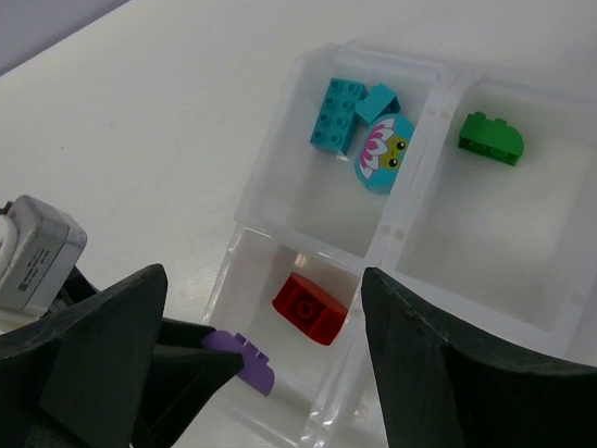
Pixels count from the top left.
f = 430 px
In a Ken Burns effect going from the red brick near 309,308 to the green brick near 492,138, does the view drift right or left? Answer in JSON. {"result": "right"}
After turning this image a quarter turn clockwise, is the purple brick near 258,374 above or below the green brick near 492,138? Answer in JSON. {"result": "above"}
